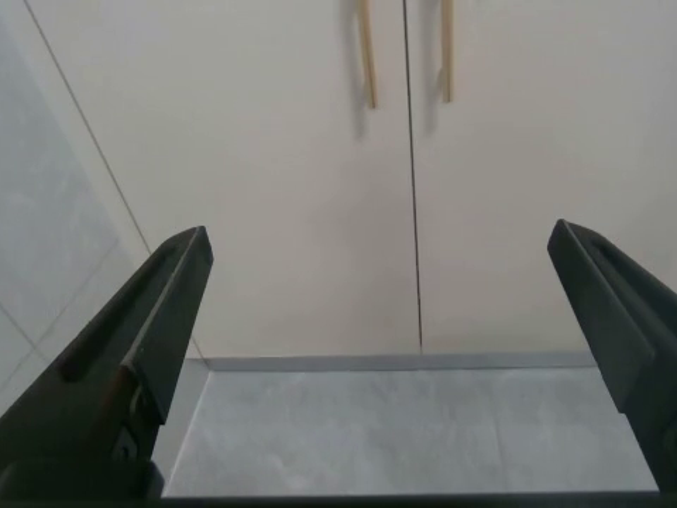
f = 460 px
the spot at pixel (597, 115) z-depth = 21 in.
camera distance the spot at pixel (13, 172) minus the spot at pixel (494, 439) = -10 in.
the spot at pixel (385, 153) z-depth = 23 in.
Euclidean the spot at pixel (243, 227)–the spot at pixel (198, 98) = 7 in.
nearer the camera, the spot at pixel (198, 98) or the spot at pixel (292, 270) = The spot at pixel (198, 98).
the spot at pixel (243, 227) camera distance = 26 in.
